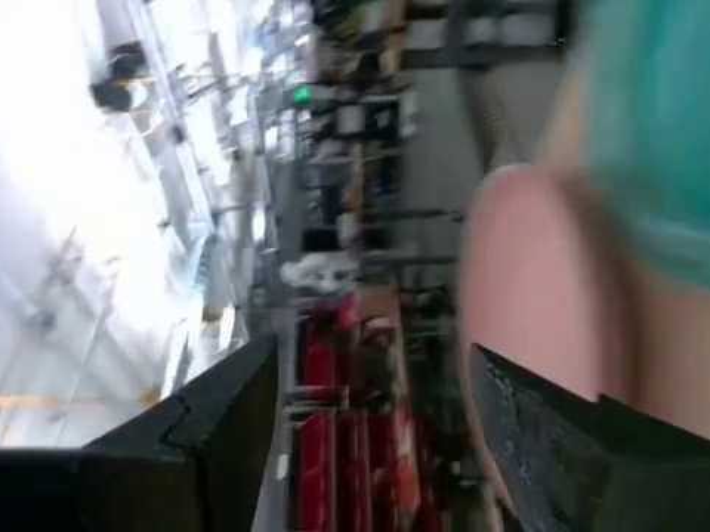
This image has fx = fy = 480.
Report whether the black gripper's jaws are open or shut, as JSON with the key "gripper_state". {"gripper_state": "open"}
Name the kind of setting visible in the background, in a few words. a cluttered indoor workspace
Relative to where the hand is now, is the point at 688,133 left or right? right
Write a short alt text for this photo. Gripper near a pale pink, rounded object
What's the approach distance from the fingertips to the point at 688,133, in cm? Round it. around 8 cm
